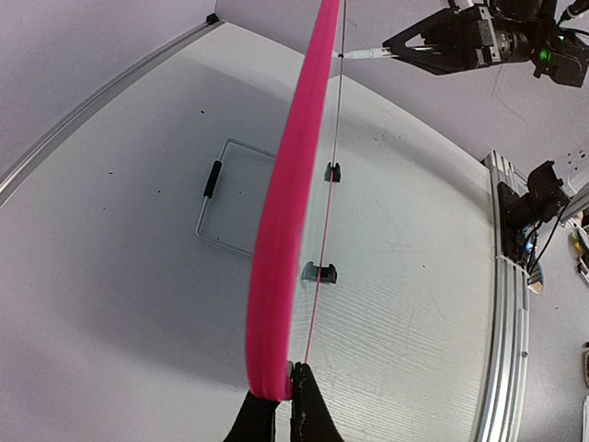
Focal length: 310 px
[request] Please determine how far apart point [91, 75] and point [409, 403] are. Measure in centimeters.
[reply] They're about 66.0 cm apart.
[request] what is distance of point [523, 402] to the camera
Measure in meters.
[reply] Around 0.338 m.
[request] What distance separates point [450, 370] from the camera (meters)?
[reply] Around 0.353 m.
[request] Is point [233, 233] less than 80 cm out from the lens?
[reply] Yes.
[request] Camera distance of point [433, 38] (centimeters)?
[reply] 26.3 cm or so.
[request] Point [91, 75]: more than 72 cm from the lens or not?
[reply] No.
